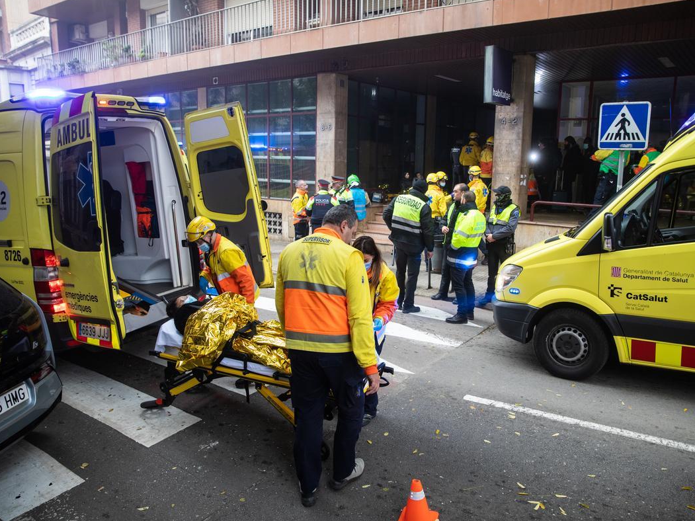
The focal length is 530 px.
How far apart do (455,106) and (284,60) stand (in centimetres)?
781

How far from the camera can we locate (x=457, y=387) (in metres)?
5.13

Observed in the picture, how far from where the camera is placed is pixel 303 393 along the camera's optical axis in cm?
327

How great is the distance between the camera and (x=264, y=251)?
6.48 meters

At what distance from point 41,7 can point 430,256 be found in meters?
22.7

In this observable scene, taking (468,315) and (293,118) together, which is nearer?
(468,315)

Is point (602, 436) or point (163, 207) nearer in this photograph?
point (602, 436)

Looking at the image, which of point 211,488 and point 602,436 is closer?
point 211,488

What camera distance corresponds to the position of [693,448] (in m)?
3.96

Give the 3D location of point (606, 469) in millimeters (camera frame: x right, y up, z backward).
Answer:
(1827, -1475, -3680)

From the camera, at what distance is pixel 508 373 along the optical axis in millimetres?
5495

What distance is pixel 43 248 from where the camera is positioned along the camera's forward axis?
498cm

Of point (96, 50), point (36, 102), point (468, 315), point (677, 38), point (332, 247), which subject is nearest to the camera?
point (332, 247)

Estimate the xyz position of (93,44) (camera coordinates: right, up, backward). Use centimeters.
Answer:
(-1005, 856, -2125)

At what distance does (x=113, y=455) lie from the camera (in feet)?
12.9

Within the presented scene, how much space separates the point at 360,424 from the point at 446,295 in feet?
18.3

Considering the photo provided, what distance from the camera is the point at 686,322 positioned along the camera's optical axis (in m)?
4.52

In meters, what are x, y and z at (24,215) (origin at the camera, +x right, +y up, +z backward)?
(-3.02, 0.42, -5.04)

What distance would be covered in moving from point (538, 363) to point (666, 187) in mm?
2238

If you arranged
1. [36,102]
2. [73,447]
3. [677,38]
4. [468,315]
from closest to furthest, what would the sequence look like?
[73,447]
[36,102]
[468,315]
[677,38]

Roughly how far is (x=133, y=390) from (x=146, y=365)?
0.66m

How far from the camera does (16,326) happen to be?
12.0ft

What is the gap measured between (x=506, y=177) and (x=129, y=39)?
1611 centimetres
